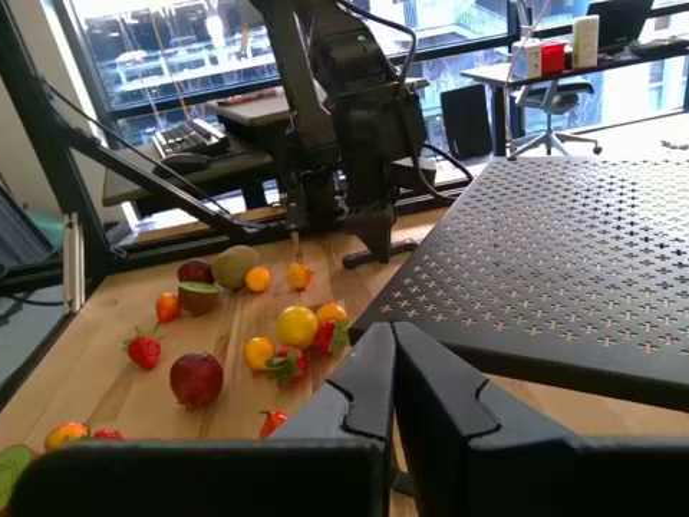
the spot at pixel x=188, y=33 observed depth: 334 centimetres
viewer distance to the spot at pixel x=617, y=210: 32 centimetres
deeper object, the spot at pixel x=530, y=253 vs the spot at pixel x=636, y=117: The spot at pixel x=636, y=117
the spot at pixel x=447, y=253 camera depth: 31 centimetres
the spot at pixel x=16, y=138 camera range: 324 centimetres
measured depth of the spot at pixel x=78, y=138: 66 centimetres
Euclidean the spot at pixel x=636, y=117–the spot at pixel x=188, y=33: 350 centimetres
